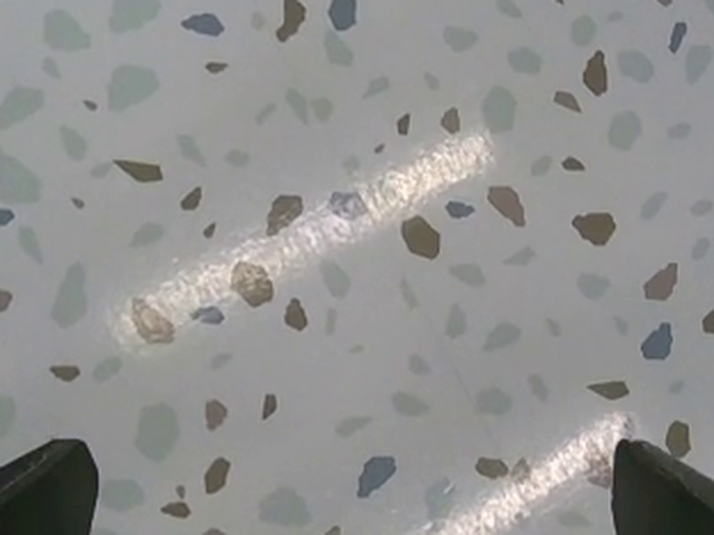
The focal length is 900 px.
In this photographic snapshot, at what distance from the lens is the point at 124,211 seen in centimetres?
34.4

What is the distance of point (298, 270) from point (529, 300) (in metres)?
0.097

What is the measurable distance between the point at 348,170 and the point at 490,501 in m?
0.145

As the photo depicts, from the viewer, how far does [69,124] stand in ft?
1.133

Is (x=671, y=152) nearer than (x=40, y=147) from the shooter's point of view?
No

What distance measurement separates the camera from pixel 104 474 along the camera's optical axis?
32.7 centimetres

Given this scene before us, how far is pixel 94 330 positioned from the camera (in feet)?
1.099

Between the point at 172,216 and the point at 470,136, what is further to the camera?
the point at 470,136

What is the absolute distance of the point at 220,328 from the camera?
344 millimetres

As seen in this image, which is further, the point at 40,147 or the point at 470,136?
the point at 470,136

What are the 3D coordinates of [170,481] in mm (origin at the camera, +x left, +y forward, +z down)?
(69, 331, 80)

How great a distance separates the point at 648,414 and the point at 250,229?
0.183 metres

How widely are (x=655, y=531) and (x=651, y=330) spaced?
0.270m

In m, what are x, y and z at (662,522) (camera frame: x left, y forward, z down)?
(-0.042, 0.119, 0.035)

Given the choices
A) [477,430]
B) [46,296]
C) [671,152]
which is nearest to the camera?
[46,296]

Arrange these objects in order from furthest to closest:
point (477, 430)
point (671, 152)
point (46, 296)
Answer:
point (671, 152), point (477, 430), point (46, 296)

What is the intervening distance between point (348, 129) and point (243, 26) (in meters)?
0.059

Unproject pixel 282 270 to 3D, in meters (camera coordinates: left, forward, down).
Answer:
(0.029, 0.352, 0.002)

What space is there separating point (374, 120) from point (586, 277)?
111 millimetres

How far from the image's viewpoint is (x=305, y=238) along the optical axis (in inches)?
13.99

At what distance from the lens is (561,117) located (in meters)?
0.385

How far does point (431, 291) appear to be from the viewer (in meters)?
0.361

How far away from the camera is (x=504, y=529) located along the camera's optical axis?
13.85 inches
